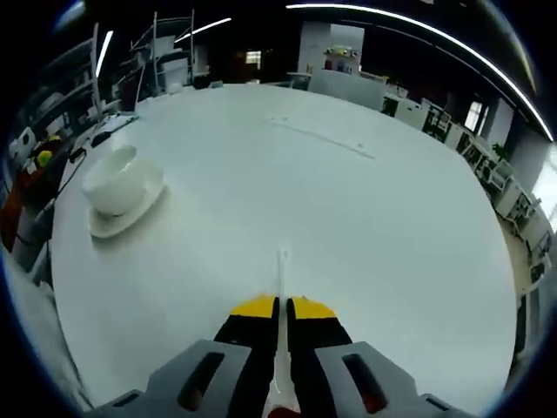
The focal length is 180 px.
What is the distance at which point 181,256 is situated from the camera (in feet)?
0.53

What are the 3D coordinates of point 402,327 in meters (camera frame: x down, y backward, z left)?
(0.111, -0.119, -0.113)

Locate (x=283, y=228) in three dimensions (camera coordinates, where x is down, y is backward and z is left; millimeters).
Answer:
(20, -197, 0)

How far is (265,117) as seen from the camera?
0.45m

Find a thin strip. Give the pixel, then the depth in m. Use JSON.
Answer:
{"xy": [317, 135], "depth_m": 0.383}

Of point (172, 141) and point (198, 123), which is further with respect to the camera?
point (198, 123)

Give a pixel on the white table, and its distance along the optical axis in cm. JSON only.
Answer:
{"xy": [373, 236], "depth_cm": 19.6}

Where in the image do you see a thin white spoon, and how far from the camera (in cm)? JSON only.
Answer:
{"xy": [280, 287], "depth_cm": 15.0}

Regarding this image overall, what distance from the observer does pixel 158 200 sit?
0.21m

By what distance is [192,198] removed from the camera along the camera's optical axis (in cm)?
22.1

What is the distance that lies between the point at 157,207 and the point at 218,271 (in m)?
0.13

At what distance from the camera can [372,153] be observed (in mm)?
348

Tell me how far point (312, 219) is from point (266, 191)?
0.07m

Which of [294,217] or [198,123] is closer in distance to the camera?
[294,217]

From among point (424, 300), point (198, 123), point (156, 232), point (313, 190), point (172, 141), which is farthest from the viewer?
point (198, 123)

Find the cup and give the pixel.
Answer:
(115,179)

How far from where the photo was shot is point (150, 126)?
44.5 cm

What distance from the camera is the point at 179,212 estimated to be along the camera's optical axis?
20.2cm

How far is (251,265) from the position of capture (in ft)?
0.54

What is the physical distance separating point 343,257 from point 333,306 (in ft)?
0.18

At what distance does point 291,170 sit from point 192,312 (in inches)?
9.02
